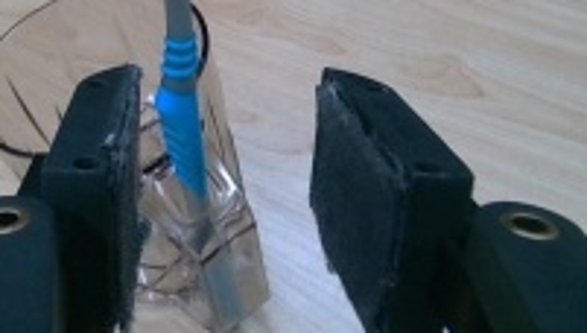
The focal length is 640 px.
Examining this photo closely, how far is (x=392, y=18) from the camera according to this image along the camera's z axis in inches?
13.02

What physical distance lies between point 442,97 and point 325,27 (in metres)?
0.07

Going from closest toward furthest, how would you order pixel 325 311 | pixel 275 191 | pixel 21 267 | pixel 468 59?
pixel 21 267
pixel 325 311
pixel 275 191
pixel 468 59

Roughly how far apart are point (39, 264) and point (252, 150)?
0.23 m

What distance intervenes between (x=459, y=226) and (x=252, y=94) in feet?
0.77

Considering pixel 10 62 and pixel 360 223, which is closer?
pixel 360 223

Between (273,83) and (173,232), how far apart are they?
0.15m

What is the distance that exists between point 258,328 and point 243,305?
33 millimetres

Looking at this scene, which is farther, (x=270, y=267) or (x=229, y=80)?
(x=229, y=80)

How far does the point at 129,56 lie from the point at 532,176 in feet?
0.53

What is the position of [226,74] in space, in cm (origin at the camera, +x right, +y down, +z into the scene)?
(-3.4, -4.6, 31.8)

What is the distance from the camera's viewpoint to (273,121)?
0.30 m

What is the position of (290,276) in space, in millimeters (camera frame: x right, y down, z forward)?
(-2, 41, 250)

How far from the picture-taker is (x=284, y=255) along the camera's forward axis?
10.05 inches

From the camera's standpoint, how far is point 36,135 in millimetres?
217

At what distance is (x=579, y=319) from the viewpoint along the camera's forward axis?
0.07 metres

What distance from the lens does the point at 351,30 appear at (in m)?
0.33

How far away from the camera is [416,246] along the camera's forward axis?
0.08 m

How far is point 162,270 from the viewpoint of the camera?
220mm

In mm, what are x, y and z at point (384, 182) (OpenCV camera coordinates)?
(11, 2, 82)

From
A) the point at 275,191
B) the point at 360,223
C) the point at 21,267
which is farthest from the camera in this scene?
the point at 275,191

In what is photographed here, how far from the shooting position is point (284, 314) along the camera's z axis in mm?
241

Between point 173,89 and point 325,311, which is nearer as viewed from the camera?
point 173,89
